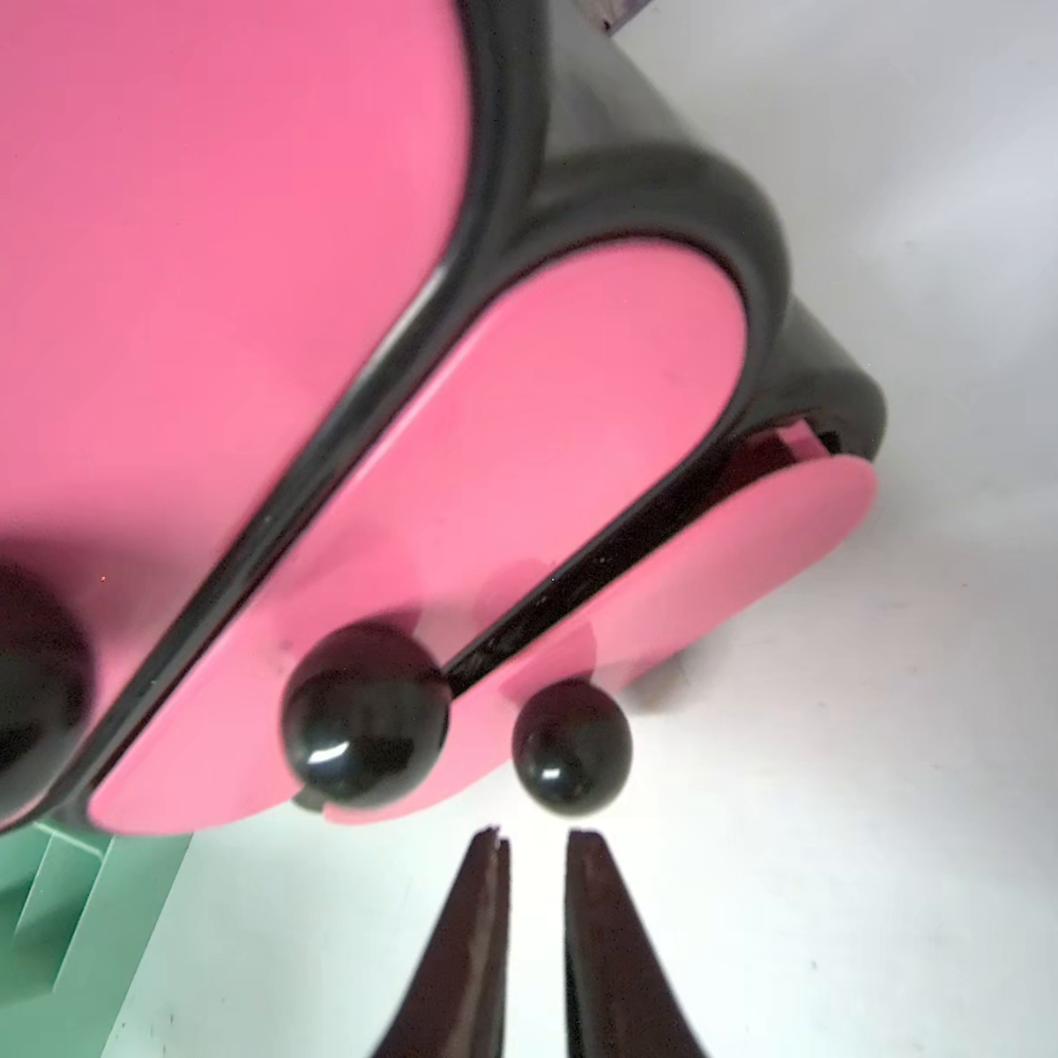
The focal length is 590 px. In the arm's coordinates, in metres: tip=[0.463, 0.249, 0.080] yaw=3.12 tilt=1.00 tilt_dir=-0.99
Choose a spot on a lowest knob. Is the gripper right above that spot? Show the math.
Lowest knob: pixel (573, 760)
Spot straight below the gripper: (733, 814)
Gap right in the picture ≈ -0.012 m
Gap up in the picture ≈ 0.013 m
Picture right, in the arm's axes = (cos(yaw), sin(yaw)) = (cos(3.12), sin(3.12)) = (-1.000, 0.022)
Picture up, in the arm's axes = (-sin(yaw), cos(yaw)) = (-0.022, -1.000)
Move = gap right * picture right + gap up * picture up = -0.012 * (-1.000, 0.022) + 0.013 * (-0.022, -1.000) = (0.012, -0.013) m
Goal = tip + move = (0.463, 0.249) + (0.012, -0.013) = (0.475, 0.236) m
Distance to move = sqrt(0.012^2 + (-0.013)^2) = 0.018 m
Lined up (within 0.02 m)? 0.018 < 0.02, so yes
